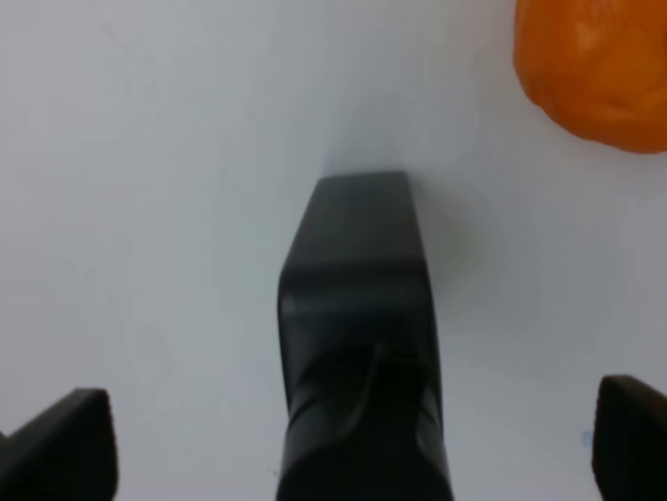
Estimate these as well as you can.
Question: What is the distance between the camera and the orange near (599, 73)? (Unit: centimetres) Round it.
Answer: Somewhere near 16 cm.

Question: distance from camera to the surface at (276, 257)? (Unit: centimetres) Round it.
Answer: About 24 cm from the camera.

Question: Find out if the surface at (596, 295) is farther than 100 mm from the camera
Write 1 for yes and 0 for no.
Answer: 1

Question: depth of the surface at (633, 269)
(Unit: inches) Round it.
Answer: Roughly 9 in from the viewpoint.

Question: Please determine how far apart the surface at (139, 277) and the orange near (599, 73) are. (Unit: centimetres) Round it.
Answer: roughly 18 cm

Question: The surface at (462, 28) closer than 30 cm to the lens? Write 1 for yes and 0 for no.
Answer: 1

